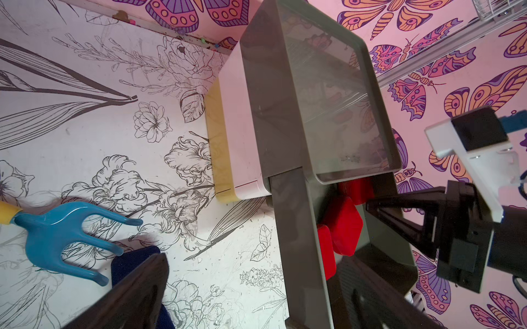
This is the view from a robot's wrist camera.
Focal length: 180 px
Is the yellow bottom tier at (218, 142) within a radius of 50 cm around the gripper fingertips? Yes
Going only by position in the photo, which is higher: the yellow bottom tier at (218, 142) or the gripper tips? The yellow bottom tier at (218, 142)
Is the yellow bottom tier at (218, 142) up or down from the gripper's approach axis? Down
